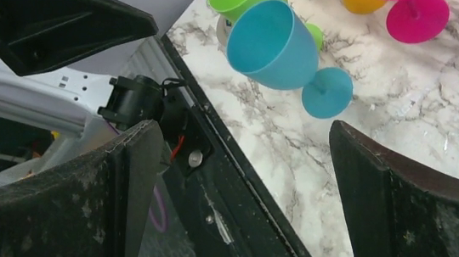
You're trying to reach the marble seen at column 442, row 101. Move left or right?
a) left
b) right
b) right
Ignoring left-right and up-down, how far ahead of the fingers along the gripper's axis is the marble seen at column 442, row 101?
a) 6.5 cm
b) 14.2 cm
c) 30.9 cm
b) 14.2 cm
